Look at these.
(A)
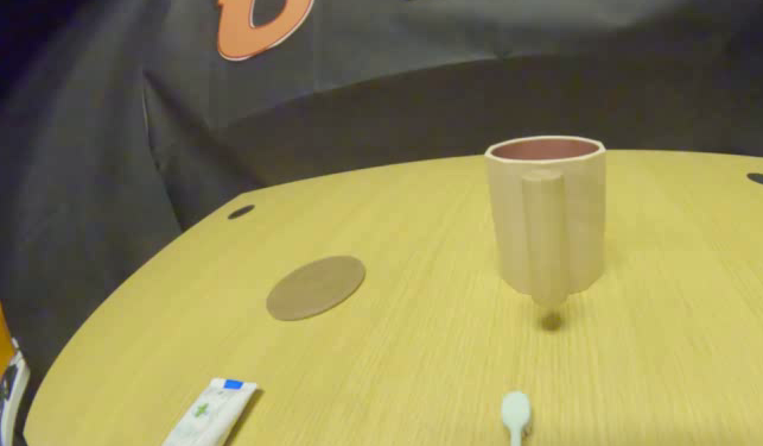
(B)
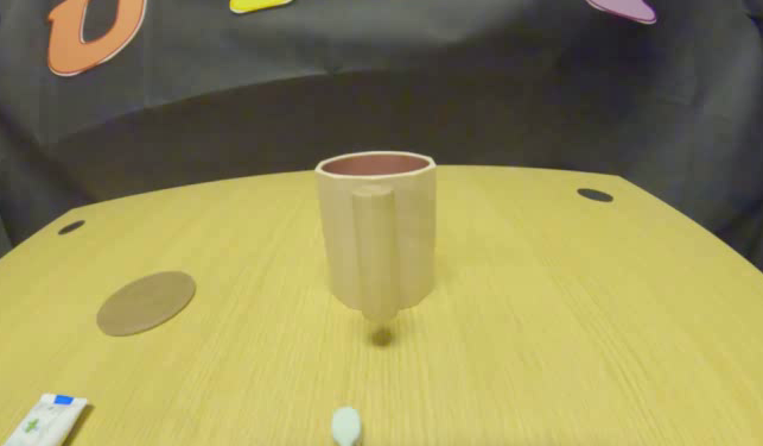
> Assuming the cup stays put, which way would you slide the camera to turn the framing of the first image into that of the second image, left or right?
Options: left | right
right
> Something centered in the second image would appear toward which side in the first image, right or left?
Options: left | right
right
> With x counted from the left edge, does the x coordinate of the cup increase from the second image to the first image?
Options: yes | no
yes
